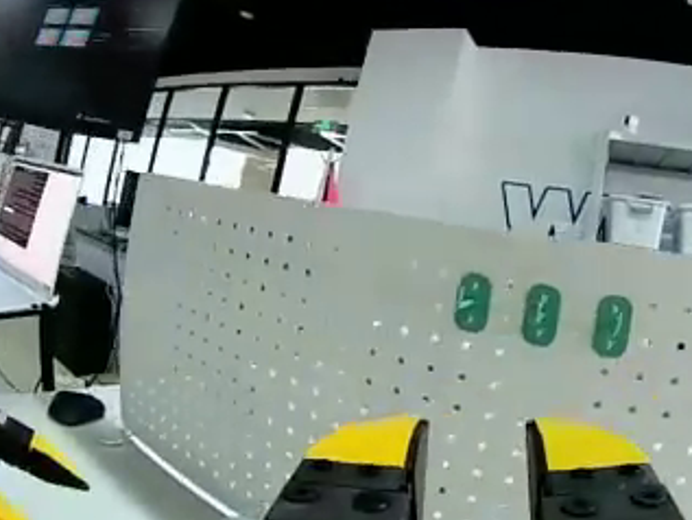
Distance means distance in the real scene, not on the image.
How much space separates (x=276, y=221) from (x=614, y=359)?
0.314 meters

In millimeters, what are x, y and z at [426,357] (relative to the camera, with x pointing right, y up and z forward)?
(60, -76, 351)

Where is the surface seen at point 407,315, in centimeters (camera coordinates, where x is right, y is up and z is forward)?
(4.7, -4.4, 36.1)

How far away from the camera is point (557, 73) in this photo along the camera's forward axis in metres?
2.583

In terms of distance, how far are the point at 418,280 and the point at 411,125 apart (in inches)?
105.04

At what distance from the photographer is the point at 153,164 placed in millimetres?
5435

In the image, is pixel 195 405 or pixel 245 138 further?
pixel 245 138

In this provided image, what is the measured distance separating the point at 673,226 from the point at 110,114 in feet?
7.421

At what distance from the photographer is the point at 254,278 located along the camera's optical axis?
450 mm

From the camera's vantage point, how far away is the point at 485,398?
0.325 meters

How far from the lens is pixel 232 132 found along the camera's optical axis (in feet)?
15.528

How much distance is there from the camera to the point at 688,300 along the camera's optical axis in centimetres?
24.9

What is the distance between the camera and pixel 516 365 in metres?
0.314

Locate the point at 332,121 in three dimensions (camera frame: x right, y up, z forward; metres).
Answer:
(-0.145, 1.226, 4.038)

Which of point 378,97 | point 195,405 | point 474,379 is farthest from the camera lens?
point 378,97

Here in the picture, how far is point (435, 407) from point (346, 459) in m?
0.276

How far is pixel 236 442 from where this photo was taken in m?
0.463

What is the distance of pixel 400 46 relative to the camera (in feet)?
9.719

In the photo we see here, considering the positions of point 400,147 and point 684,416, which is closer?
point 684,416

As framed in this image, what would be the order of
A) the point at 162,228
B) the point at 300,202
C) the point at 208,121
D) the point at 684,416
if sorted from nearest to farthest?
the point at 684,416 < the point at 300,202 < the point at 162,228 < the point at 208,121

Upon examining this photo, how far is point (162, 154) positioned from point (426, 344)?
5713 mm

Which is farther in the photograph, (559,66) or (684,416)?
(559,66)

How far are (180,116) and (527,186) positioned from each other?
4.312 meters
